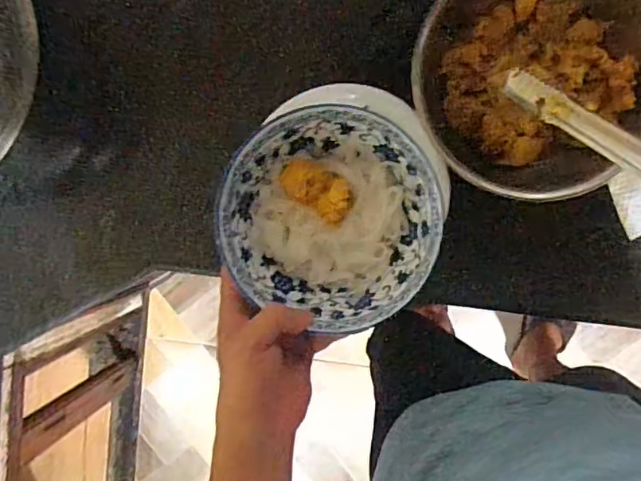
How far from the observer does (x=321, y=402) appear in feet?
4.36

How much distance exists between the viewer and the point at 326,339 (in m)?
0.46

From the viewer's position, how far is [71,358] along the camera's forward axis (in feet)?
4.28

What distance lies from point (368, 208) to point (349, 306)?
8.2cm

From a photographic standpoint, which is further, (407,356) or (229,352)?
(407,356)

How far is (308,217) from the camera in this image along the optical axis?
1.491 feet

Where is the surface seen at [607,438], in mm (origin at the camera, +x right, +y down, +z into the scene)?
(177, 122, 327)

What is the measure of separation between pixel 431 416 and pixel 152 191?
1.856ft

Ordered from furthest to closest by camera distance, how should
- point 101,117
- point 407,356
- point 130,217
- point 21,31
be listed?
point 130,217 > point 101,117 > point 407,356 > point 21,31

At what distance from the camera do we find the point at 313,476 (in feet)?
4.32

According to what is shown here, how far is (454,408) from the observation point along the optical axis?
46.7 centimetres

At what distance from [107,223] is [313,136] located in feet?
1.52

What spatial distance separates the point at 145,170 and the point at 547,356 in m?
0.86

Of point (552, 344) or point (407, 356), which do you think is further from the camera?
point (552, 344)

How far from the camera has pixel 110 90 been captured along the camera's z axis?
0.75 metres

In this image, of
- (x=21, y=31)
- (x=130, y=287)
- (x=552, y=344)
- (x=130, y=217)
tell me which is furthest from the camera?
(x=130, y=287)

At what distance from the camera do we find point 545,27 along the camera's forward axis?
1.724ft

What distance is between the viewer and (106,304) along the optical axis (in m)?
1.22

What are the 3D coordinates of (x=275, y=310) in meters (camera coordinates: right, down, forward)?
(-0.033, 0.053, 0.412)

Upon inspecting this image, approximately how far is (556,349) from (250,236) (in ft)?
2.96

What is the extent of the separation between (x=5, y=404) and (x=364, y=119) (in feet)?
2.50

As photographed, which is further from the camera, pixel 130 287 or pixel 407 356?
pixel 130 287

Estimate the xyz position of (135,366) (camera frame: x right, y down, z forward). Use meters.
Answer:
(-0.433, 0.298, 1.328)
